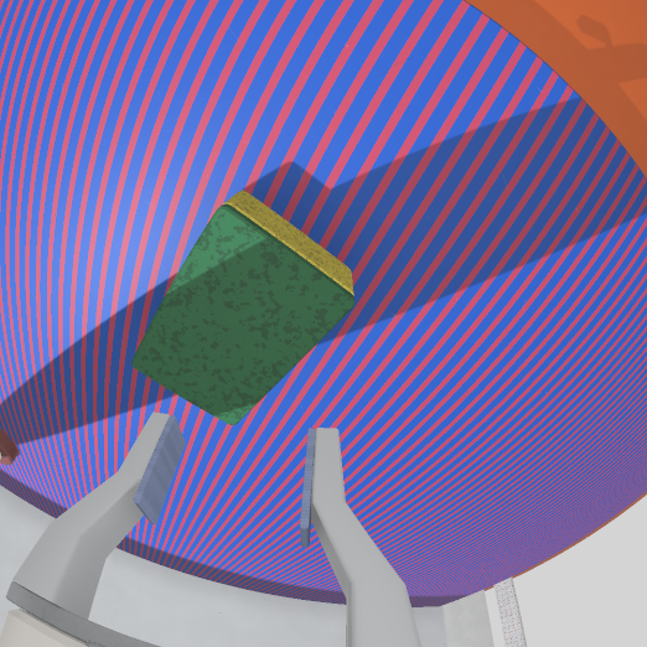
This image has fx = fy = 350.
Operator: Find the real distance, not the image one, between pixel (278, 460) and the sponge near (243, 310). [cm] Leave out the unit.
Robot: 17.0
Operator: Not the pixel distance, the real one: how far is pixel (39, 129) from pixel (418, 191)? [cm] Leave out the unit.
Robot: 22.1
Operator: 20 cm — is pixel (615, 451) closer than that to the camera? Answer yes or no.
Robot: no
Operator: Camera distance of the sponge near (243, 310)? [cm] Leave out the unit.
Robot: 15.6
